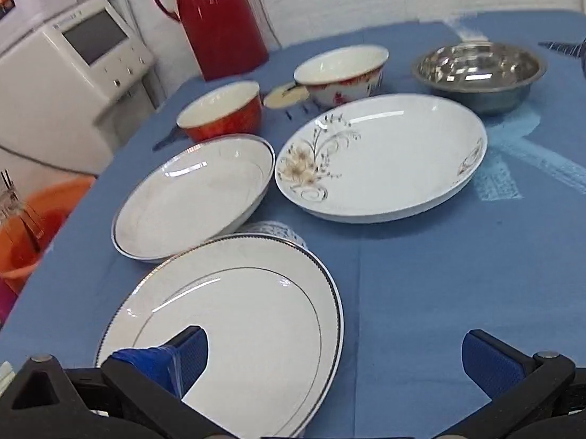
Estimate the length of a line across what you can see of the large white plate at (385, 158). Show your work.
Actual size ≈ 18.0 cm
Edge pixels: (276, 179), (486, 139)
Size in the image = √((486 - 276)² + (179 - 139)²) = 214 px
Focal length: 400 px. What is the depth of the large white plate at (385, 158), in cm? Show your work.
Depth = focal length × actual size / size in the image = 400 × 18.0 / 214 = 33.6 cm
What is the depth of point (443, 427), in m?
0.18
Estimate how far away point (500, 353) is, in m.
0.10
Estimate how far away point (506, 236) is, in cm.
26.5
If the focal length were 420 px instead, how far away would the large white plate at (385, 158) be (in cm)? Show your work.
Depth = focal length × actual size / size in the image = 420 × 18.0 / 214 = 35.3 cm
